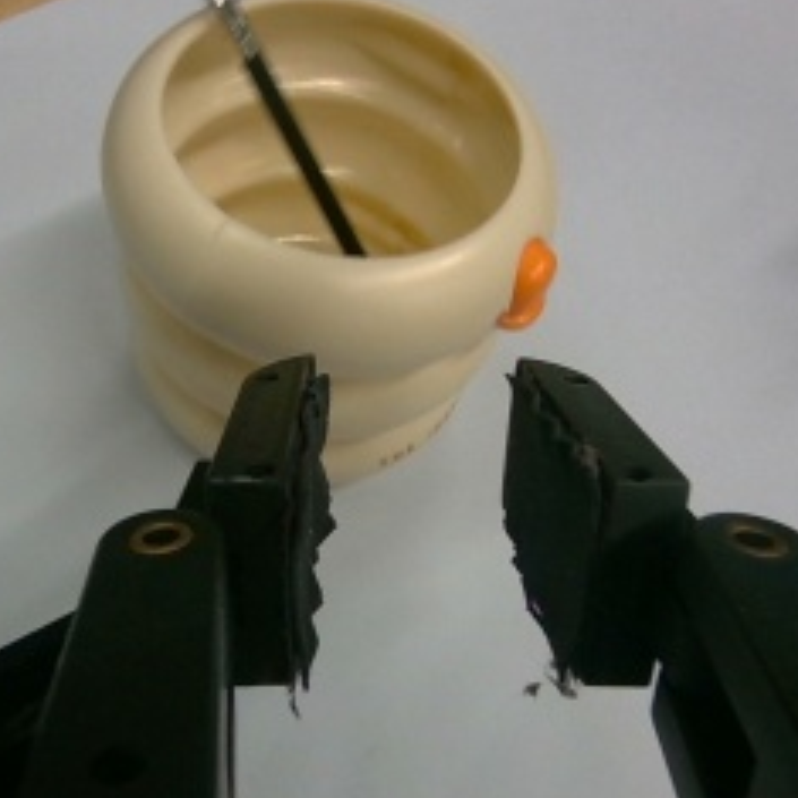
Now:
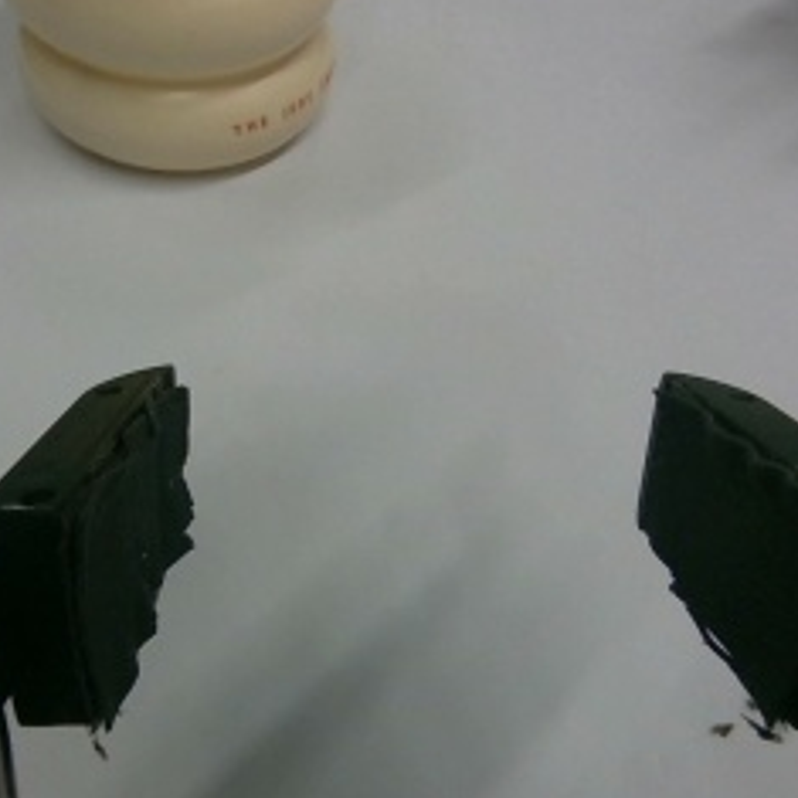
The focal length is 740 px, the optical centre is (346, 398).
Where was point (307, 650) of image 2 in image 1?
out of view
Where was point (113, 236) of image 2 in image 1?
hidden
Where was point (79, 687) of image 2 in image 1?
on the gripper
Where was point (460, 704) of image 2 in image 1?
out of view
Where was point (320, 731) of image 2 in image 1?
out of view
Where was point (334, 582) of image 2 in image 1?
out of view
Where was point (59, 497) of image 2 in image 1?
on the gripper
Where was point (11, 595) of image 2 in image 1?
on the gripper
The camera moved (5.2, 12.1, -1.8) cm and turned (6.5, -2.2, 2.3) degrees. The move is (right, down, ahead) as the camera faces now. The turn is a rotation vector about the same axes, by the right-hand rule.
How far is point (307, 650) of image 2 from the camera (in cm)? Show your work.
Same point in image 1: out of view, so can't triangulate
Estimated depth ≈ 16.3 cm
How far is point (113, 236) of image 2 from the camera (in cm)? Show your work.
Same point in image 1: hidden, so can't triangulate
Estimated depth ≈ 22.3 cm
